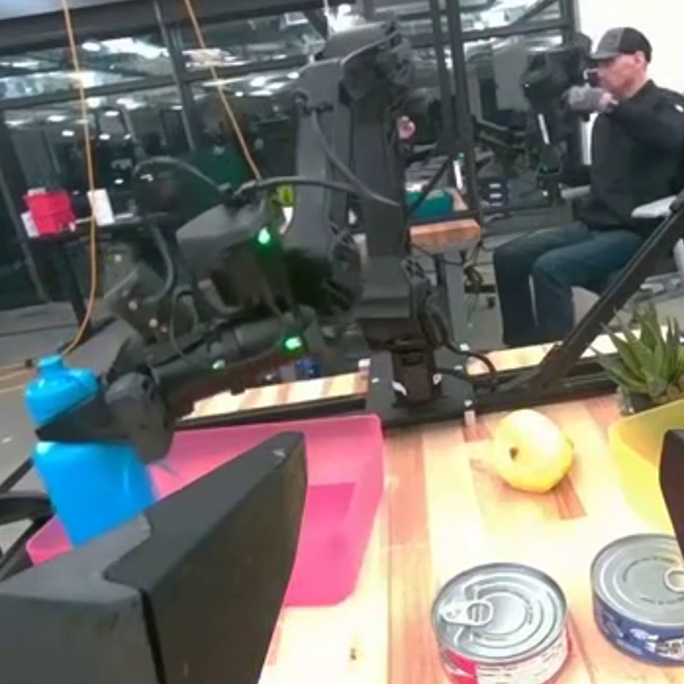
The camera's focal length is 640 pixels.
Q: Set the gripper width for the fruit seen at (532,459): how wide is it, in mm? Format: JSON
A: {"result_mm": 71}
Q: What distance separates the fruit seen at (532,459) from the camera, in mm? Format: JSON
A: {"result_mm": 548}
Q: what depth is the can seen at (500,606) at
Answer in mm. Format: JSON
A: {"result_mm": 400}
